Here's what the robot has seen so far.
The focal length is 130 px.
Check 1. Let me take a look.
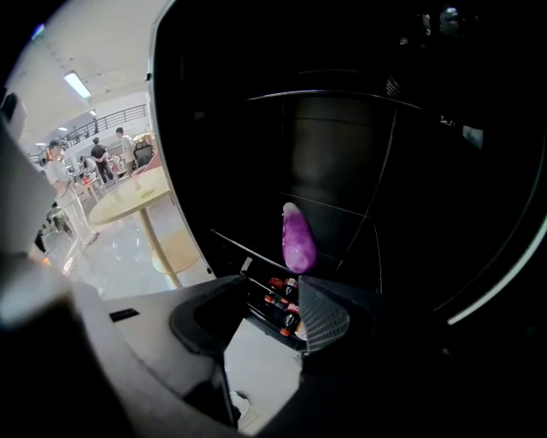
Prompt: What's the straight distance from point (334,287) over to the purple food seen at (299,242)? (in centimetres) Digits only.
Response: 8.2

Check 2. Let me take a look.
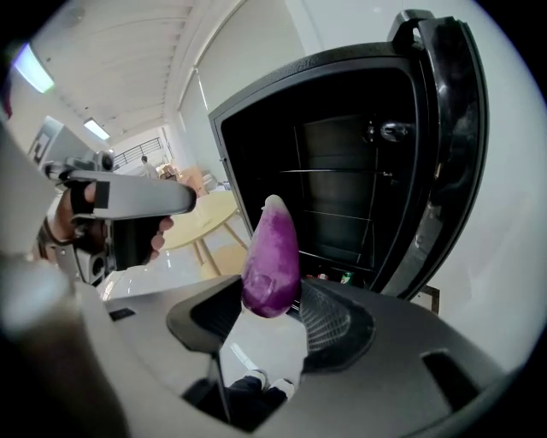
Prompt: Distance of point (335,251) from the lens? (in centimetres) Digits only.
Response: 62.0

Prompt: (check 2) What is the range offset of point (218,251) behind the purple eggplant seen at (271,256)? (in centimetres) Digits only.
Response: 94.5

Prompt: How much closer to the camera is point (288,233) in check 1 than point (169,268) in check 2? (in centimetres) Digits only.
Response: 124.5

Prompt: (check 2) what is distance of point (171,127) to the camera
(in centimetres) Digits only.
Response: 258.2

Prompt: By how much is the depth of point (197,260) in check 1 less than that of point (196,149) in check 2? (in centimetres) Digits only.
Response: 194.4

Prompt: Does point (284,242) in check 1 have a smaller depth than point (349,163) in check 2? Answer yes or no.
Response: yes

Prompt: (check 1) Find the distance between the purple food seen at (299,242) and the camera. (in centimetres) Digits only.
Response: 15.4

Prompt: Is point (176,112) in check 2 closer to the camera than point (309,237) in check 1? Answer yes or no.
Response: no

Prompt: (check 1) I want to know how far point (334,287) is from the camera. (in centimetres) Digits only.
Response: 7.3

